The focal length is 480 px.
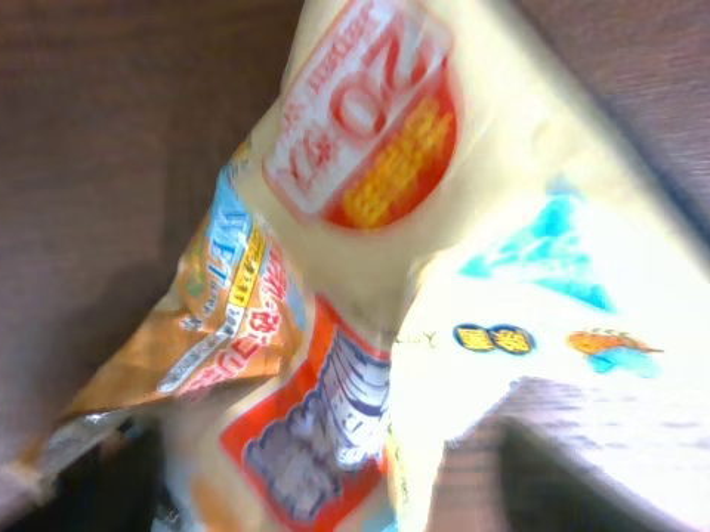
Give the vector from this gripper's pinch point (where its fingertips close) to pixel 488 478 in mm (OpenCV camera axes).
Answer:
(54, 42, 81)

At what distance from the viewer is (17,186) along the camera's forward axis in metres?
0.137

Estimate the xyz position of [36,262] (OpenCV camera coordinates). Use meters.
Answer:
(-0.102, -0.001, 0.147)

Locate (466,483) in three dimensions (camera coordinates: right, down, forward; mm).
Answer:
(41, 80, 177)

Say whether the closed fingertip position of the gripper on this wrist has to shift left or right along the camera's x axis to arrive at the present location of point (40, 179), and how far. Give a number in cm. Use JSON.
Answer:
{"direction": "left", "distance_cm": 8.7}

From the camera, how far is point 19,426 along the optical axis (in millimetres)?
175

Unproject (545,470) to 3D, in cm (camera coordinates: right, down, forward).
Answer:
(3.0, 3.2, 7.6)

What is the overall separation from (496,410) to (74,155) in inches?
6.05

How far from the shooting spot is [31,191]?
0.137 meters

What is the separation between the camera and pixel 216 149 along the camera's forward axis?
131 mm

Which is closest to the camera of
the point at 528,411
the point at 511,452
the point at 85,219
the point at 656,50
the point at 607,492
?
the point at 607,492

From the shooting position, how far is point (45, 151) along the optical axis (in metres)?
0.132

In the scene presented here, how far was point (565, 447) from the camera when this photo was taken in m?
0.168

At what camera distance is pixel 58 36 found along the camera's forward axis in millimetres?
120

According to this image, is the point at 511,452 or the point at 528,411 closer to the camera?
the point at 511,452

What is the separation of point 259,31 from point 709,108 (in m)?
0.114

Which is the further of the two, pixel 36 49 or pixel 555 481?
pixel 36 49

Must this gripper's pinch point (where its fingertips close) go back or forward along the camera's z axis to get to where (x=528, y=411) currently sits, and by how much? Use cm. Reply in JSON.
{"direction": "forward", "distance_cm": 6.8}

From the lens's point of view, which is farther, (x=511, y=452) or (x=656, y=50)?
(x=656, y=50)

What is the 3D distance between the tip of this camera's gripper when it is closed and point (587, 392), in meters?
0.103

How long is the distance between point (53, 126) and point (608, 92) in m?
0.148

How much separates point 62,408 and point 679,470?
221 millimetres

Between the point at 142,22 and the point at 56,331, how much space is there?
10.4 centimetres

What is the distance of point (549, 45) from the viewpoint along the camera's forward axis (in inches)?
4.68

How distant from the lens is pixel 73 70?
0.123m

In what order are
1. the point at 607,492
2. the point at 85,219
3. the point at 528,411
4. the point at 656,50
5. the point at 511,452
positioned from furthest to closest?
the point at 528,411
the point at 85,219
the point at 656,50
the point at 511,452
the point at 607,492
